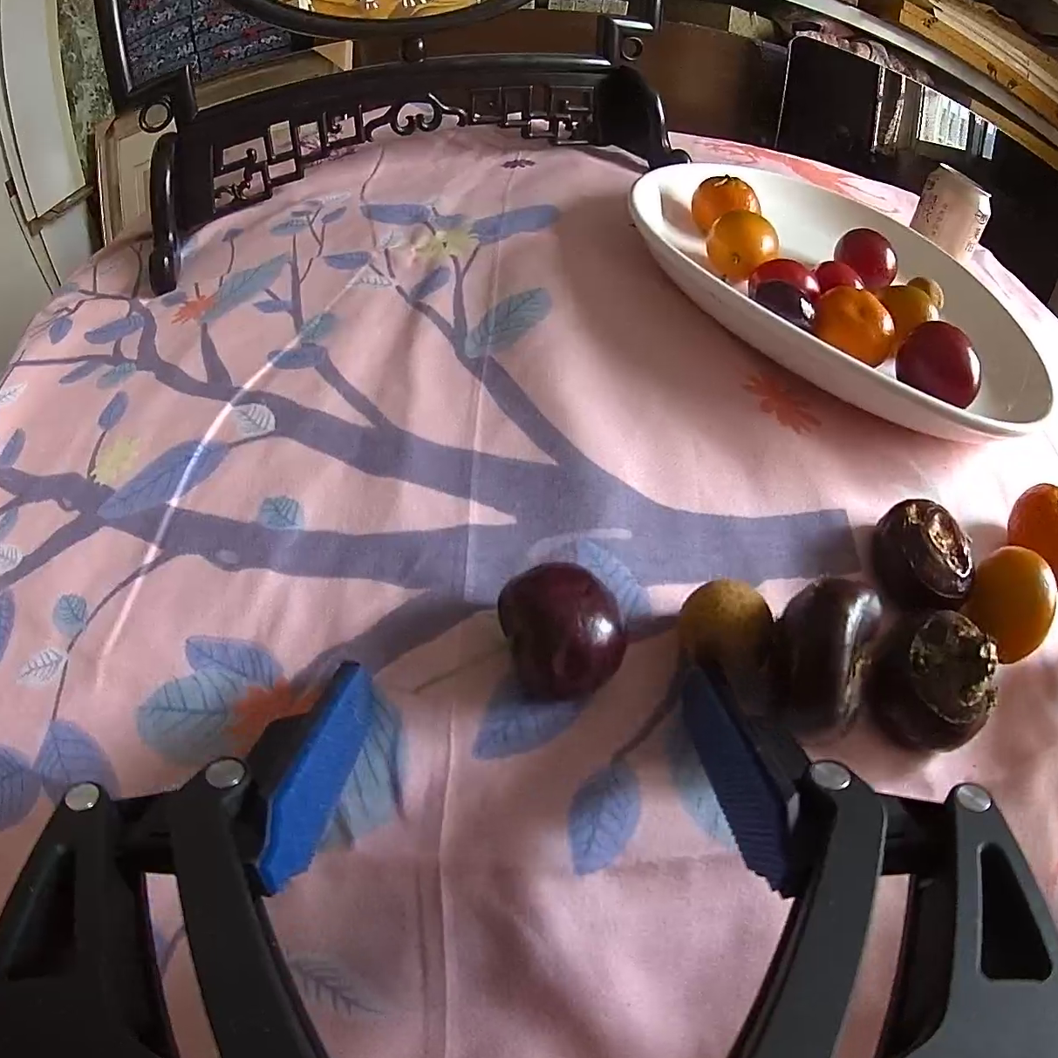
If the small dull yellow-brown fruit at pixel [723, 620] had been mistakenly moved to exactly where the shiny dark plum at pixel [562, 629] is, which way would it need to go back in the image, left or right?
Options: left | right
right
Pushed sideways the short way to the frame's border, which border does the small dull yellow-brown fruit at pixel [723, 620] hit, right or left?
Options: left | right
right
